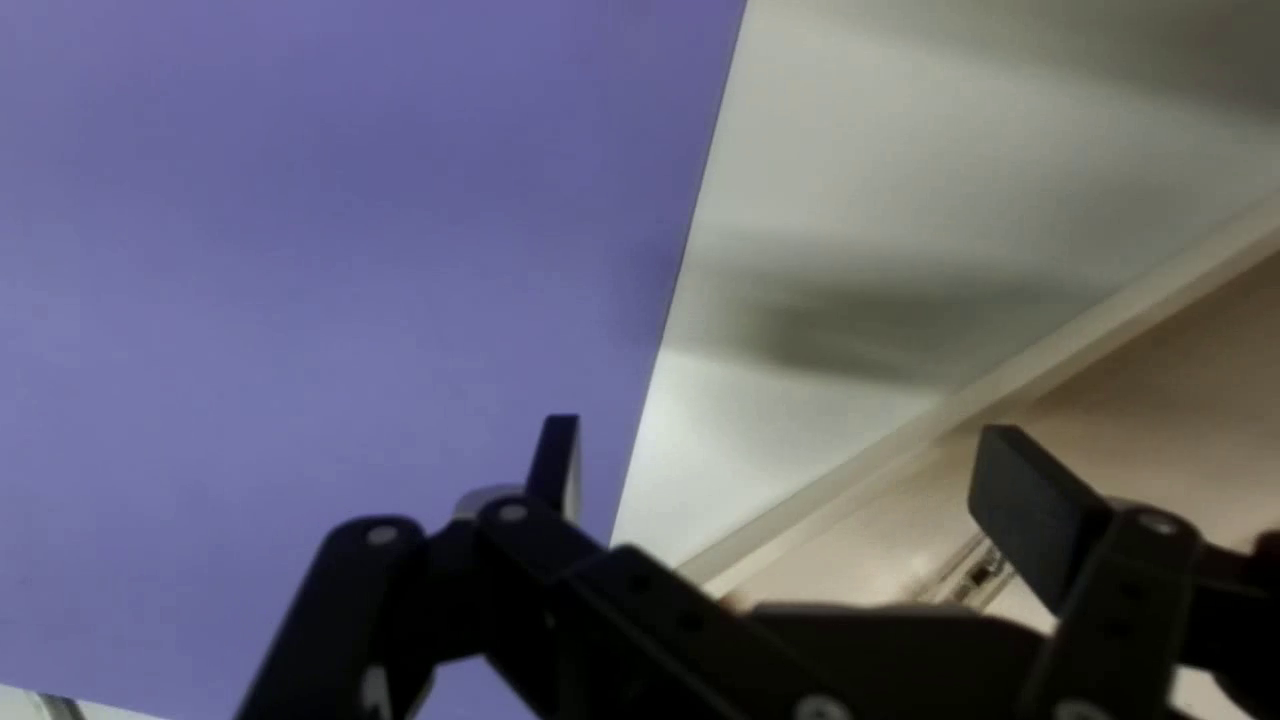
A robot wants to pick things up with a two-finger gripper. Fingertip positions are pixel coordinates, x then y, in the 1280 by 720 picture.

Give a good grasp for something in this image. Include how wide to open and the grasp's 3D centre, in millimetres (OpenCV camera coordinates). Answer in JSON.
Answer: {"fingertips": [[733, 475], [807, 596]], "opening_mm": 47, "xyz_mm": [41, 56, 235]}

